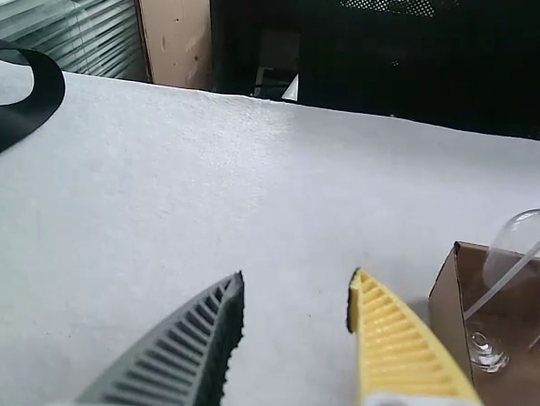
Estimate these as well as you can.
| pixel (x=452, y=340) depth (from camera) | 20.9 cm |
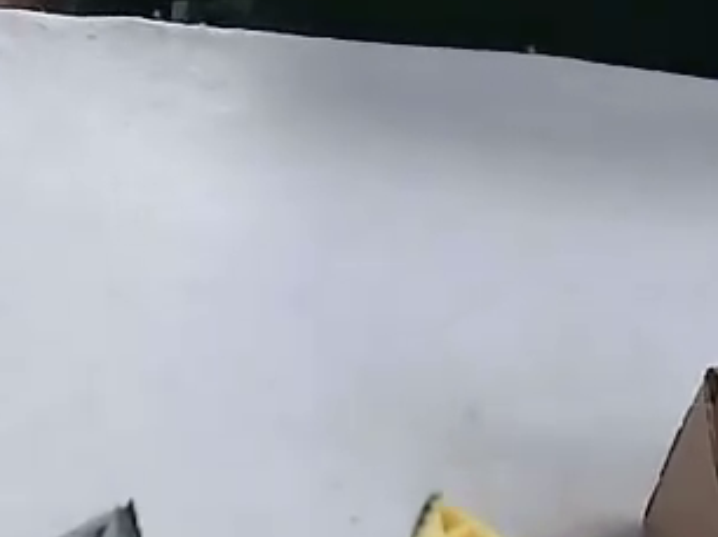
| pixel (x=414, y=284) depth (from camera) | 34.4 cm |
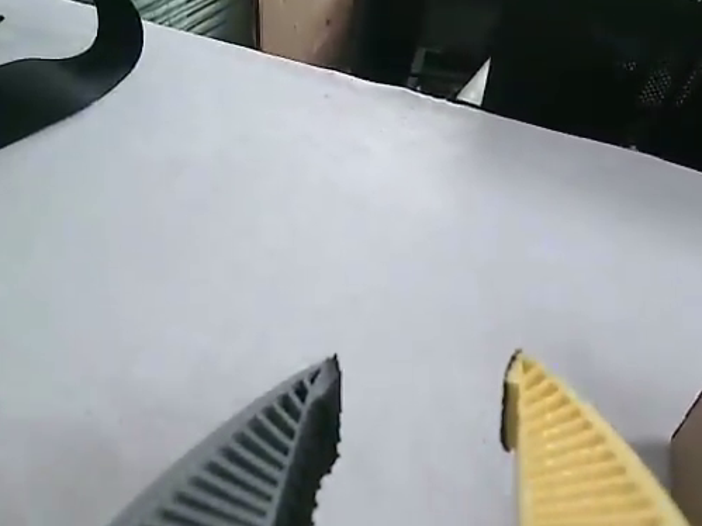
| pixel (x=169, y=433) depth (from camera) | 24.7 cm |
